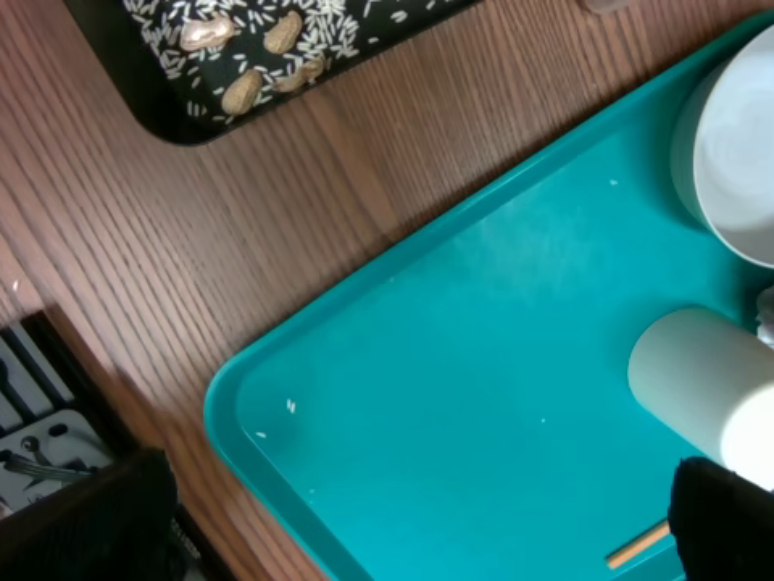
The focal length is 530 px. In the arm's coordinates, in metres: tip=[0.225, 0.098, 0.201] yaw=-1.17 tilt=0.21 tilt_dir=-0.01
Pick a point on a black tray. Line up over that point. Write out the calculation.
Black tray: at (120, 23)
Where the gripper would land: (393, 255)
Gap right in the picture ≈ -0.131 m
Gap up in the picture ≈ 0.114 m
Picture right, in the arm's axes = (cos(yaw), sin(yaw)) = (cos(-1.17), sin(-1.17)) = (0.390, -0.921)
Picture up, in the arm's axes = (-sin(yaw), cos(yaw)) = (0.921, 0.390)
Move = gap right · picture right + gap up · picture up = -0.131 · (0.390, -0.921) + 0.114 · (0.921, 0.390) = (0.054, 0.165) m
Goal = tip + move = (0.225, 0.098) + (0.054, 0.165) = (0.279, 0.263) m
Length of the move = √(0.054² + 0.165²) = 0.174 m
Lined up before moving (within 0.02 m)? 0.174 ≥ 0.02, so no
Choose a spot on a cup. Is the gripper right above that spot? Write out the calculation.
Cup: at (715, 384)
Where the gripper would land: (393, 255)
Gap right in the picture ≈ 0.156 m
Gap up in the picture ≈ -0.052 m
Picture right, in the arm's axes = (cos(yaw), sin(yaw)) = (cos(-1.17), sin(-1.17)) = (0.390, -0.921)
Picture up, in the arm's axes = (-sin(yaw), cos(yaw)) = (0.921, 0.390)
Move = gap right · picture right + gap up · picture up = 0.156 · (0.390, -0.921) + (-0.052) · (0.921, 0.390) = (0.013, -0.164) m
Goal = tip + move = (0.225, 0.098) + (0.013, -0.164) = (0.238, -0.066) m
Length of the move = √(0.013² + (-0.164)²) = 0.165 m
Lined up (within 0.02 m)? 0.165 ≥ 0.02, so no
